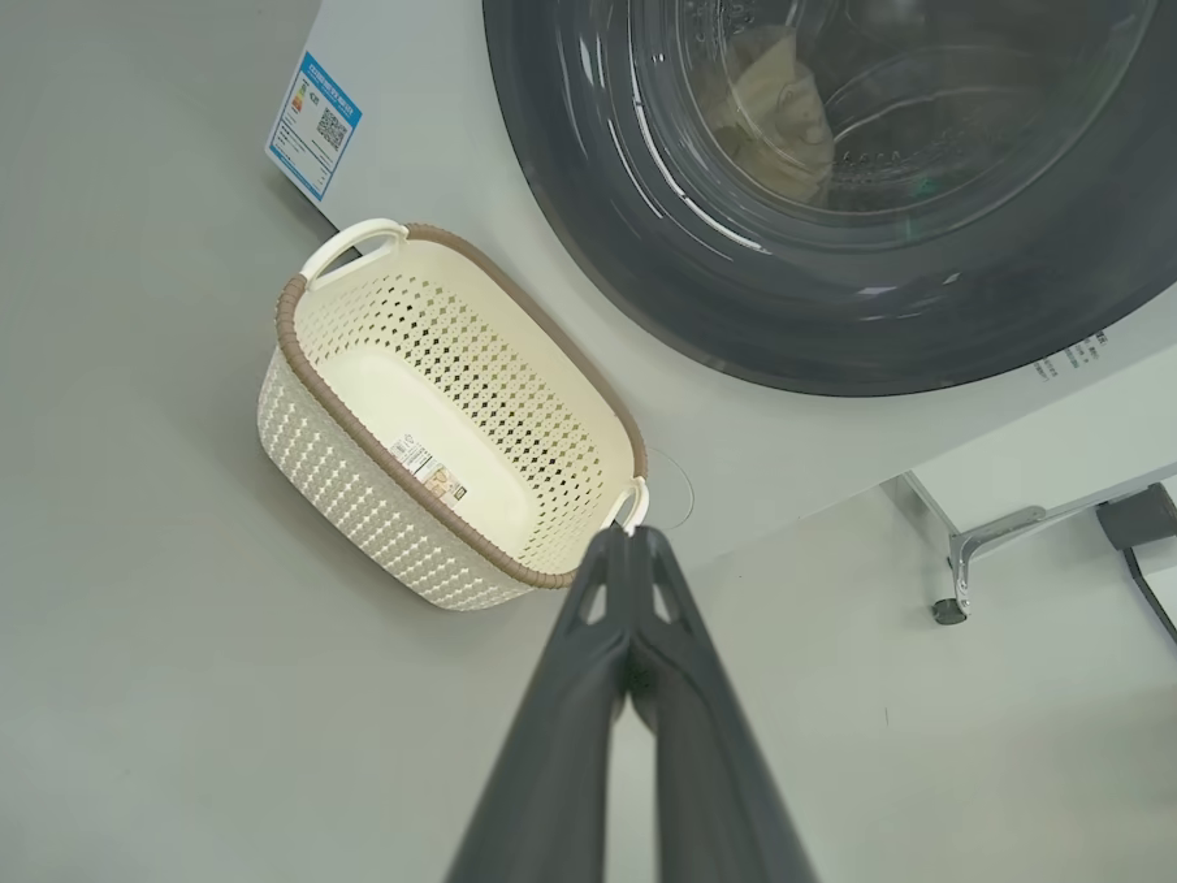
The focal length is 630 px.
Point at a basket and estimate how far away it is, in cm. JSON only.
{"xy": [448, 427], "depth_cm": 60.3}
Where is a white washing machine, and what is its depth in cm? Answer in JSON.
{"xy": [852, 210], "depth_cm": 44.4}
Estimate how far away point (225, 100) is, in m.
0.61
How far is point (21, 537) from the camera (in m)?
0.36
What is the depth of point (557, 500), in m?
0.60
